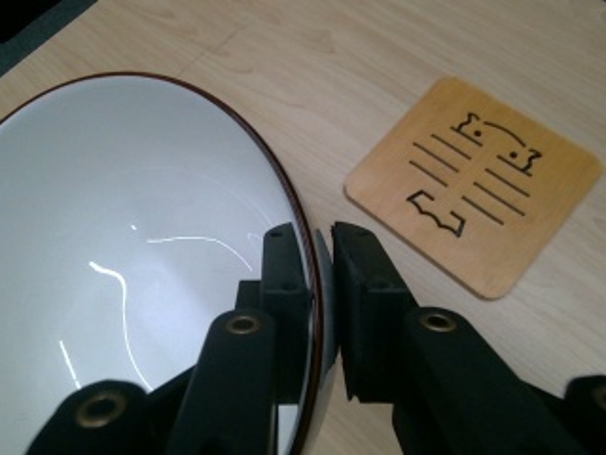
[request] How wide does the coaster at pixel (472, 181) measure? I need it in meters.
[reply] Roughly 0.139 meters.
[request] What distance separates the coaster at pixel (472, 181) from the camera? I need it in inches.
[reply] I'd say 12.2 inches.
